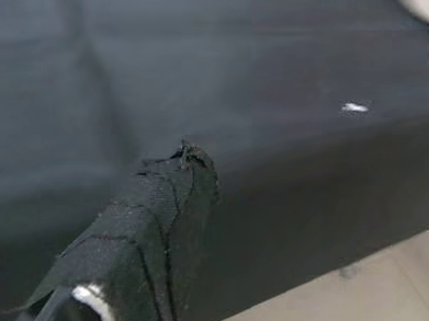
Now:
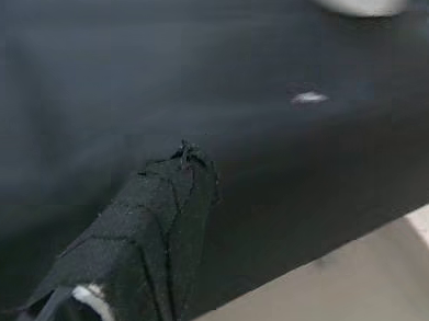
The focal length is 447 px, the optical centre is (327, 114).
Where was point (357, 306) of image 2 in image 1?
[381, 317]
